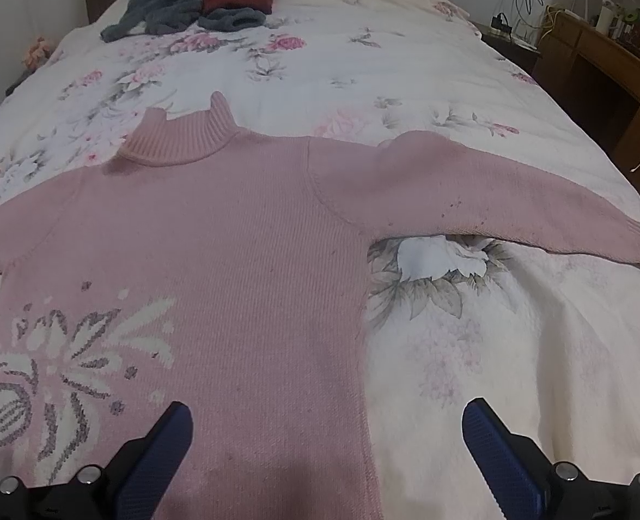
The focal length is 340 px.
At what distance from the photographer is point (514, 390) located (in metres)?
0.214

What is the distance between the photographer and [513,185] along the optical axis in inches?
13.81

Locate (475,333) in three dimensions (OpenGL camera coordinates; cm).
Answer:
(12.5, -5.6, -24.2)

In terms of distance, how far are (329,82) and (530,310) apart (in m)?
0.469

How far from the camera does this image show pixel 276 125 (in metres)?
0.441

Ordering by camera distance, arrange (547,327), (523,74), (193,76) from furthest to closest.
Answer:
(523,74) > (193,76) > (547,327)

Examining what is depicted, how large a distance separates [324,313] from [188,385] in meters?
0.120

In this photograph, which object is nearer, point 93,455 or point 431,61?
point 93,455

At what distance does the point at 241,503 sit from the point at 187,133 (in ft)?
1.527

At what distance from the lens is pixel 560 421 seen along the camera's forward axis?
18.7 cm

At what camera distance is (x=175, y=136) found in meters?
0.432

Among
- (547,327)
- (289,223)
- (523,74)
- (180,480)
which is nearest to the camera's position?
(180,480)

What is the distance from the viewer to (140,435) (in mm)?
197

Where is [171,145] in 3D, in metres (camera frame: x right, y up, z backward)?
(-0.205, 0.165, -0.416)

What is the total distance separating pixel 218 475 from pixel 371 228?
0.246 m

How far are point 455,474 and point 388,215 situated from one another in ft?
0.777

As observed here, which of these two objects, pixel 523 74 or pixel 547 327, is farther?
pixel 523 74

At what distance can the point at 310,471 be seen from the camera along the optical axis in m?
0.185

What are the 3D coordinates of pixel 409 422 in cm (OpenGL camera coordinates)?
(6.2, -11.1, -20.4)

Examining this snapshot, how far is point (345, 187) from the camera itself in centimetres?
35.0

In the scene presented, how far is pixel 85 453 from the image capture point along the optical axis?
0.180m

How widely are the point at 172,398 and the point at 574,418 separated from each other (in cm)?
31.3

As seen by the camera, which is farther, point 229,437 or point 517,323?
point 517,323
